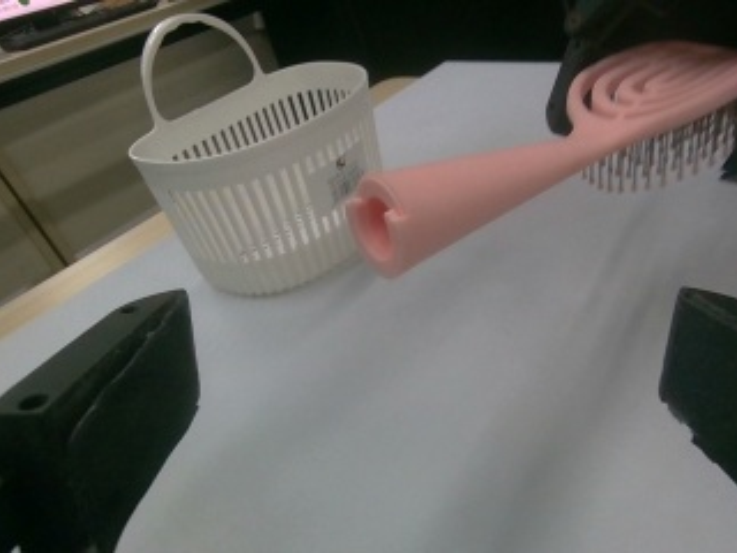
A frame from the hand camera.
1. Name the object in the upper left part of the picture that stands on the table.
It is a white plastic basket with slotted sides and a handle.
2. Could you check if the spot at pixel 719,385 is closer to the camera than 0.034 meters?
no
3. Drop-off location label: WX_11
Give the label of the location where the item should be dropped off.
The item should be dropped off at WX_11.
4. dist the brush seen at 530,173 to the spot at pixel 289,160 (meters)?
about 0.15 meters
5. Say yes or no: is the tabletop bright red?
No, it's pale grey-white.
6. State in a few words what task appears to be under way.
Handling a hairbrush near a basket
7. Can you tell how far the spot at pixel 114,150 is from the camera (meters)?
about 1.42 meters
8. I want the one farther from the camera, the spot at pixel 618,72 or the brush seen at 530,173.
the spot at pixel 618,72
